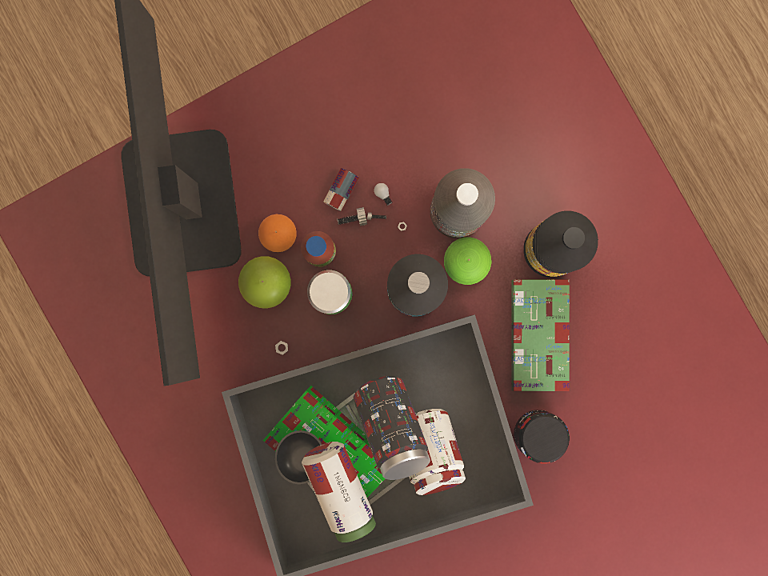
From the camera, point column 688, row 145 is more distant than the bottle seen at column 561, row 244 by 1.08 metres.
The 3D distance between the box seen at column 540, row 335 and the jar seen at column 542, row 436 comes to 0.17 metres.
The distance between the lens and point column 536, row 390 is 2.49 metres.
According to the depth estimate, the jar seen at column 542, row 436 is 2.41 metres from the camera.
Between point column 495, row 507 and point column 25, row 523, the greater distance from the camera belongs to point column 25, row 523.
